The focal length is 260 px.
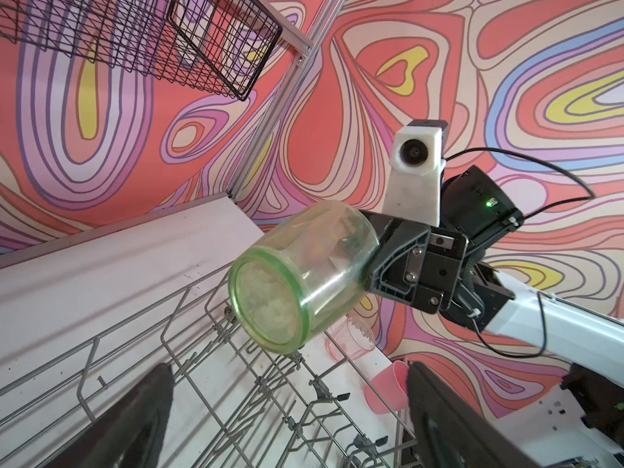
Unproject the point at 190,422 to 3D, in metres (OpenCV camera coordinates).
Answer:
(-0.179, 0.258, 0.373)

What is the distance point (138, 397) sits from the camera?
7.1 cm

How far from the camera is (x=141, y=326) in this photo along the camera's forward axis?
41.5 cm

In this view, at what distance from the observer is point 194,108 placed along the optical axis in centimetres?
51.5

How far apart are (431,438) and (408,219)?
19.1cm

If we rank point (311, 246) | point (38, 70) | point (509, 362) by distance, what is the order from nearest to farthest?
point (311, 246)
point (38, 70)
point (509, 362)

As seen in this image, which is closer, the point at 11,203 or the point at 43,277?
the point at 11,203

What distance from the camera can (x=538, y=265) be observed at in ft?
2.07

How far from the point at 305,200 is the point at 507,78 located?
514mm

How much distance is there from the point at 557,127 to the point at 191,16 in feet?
2.28

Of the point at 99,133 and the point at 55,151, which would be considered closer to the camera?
the point at 55,151

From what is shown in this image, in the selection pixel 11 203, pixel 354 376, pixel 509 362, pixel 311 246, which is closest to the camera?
pixel 311 246

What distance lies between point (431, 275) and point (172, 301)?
0.45 m

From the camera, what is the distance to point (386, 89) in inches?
24.90

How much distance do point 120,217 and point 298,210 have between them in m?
0.47

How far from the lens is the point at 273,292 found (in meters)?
0.15

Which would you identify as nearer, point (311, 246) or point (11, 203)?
point (311, 246)

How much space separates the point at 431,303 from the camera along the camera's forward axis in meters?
0.23

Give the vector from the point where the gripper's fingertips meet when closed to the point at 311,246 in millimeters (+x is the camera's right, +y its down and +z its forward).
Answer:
(8, -42, 66)

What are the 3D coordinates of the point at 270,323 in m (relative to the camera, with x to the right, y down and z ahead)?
(-0.026, 0.051, 0.158)

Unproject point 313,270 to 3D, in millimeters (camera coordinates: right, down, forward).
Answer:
(0, 20, 151)

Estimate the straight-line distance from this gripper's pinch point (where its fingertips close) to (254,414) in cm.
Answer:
39.1

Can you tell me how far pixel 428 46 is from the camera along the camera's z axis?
22.90 inches

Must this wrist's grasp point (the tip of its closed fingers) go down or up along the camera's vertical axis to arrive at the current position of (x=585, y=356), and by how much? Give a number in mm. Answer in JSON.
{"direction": "down", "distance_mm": 80}

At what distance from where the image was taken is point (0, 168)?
0.30 meters

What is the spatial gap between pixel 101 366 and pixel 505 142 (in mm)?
822

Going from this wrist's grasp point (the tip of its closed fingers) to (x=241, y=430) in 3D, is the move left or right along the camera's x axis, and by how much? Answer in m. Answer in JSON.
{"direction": "left", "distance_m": 0.096}
